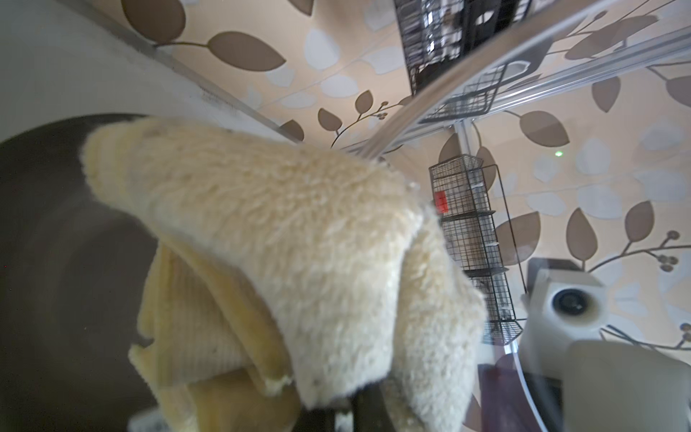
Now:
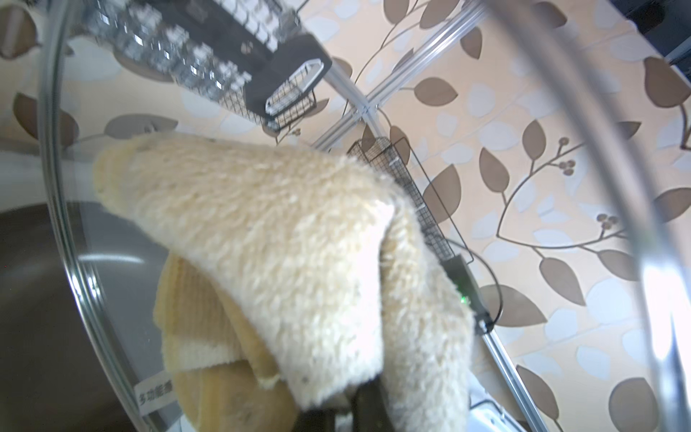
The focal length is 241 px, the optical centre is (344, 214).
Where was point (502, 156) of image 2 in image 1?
[596, 224]
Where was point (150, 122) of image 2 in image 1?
[258, 51]
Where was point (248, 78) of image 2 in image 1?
[456, 53]
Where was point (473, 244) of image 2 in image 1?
hidden
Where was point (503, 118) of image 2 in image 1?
[612, 186]
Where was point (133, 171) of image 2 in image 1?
moved
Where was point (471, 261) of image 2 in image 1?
[525, 317]
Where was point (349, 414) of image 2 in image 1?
on the gripper
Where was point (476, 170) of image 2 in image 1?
[562, 228]
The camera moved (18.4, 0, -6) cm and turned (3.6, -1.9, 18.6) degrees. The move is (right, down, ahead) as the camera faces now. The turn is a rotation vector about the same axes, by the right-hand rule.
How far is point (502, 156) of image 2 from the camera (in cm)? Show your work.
Match in image 1: (596, 224)
Lens distortion: small
Corrected for the turn = (596, 224) rotated by (-3.6, 1.9, -18.6) degrees = (604, 155)
Shift in x = 604 - 502 = 102 px
Pixels from centre = 604 - 344 = 260 px
Depth = (focal length · move right - pixels from centre · move ahead) / shift = (241 · 18.4 - 260 · (-6)) / 102 = (4434.4 - (-1560)) / 102 = 5994.4 / 102 = 58.8 cm
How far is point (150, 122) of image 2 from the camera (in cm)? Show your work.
Match in image 1: (258, 51)
Lens distortion: small, but non-square pixels can throw off triangulation
Depth ≈ 46.5 cm
